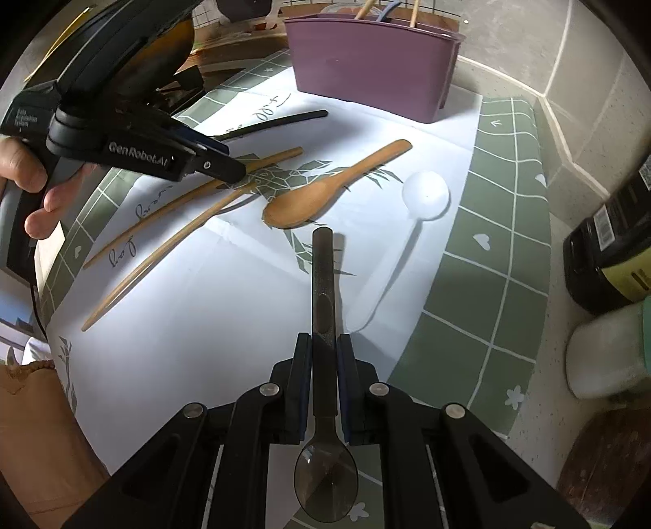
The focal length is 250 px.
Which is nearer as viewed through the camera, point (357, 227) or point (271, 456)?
point (271, 456)

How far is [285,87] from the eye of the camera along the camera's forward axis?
26.5 centimetres

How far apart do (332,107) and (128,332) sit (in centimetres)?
29.1

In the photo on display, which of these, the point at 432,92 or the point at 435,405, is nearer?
the point at 435,405

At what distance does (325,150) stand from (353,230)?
9.0 cm

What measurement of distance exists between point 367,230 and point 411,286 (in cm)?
4.7

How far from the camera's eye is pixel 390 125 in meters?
0.212

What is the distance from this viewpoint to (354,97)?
228 mm

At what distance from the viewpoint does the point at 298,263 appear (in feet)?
0.495

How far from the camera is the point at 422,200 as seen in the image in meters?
0.170

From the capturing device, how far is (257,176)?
7.64 inches

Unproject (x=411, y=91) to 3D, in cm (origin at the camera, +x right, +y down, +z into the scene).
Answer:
(8.5, -18.1, 18.6)

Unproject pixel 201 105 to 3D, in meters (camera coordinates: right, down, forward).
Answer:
(-0.166, -0.229, 0.249)

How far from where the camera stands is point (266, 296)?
144 millimetres

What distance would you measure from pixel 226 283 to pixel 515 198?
23.8 centimetres

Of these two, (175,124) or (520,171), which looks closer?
(175,124)

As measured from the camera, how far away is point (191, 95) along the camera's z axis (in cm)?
29.4

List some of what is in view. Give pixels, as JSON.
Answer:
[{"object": "dark jar", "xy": [610, 252]}, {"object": "smoky clear-bowled spoon", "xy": [324, 309]}]
